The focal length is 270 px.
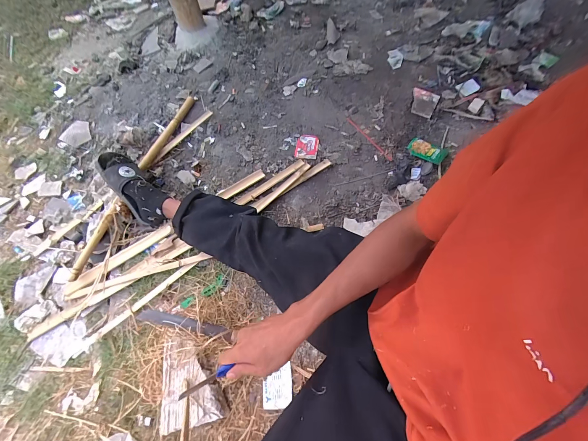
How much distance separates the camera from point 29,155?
1067mm

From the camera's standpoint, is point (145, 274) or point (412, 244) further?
point (145, 274)

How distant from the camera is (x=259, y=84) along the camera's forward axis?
45.35 inches

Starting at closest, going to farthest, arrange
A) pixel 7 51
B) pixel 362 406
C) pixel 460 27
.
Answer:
pixel 362 406
pixel 460 27
pixel 7 51

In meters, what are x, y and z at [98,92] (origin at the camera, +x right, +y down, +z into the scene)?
(-0.903, -0.591, 1.247)

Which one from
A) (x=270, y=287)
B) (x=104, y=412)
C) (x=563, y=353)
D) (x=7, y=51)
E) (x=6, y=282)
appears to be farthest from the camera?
(x=7, y=51)

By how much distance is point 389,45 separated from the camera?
1179mm

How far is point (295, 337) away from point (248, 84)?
3.714ft

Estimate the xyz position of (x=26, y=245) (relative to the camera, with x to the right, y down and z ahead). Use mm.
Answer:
(-881, 84, 890)

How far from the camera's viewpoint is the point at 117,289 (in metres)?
0.780

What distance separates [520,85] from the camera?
3.286 ft

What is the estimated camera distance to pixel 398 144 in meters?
0.949

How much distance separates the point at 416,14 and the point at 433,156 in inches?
30.18

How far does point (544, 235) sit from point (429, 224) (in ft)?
0.426

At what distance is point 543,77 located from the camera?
1.039 metres

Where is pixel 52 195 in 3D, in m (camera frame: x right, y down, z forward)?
(-0.865, -0.088, 0.968)

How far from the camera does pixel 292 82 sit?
1136mm

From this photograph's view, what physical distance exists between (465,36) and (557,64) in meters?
0.371

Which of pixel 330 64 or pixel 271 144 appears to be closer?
pixel 271 144

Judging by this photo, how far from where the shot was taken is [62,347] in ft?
2.451

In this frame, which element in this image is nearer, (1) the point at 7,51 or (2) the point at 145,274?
(2) the point at 145,274

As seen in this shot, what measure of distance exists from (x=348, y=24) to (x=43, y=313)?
1600 millimetres

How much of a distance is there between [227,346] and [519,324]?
62.1 centimetres
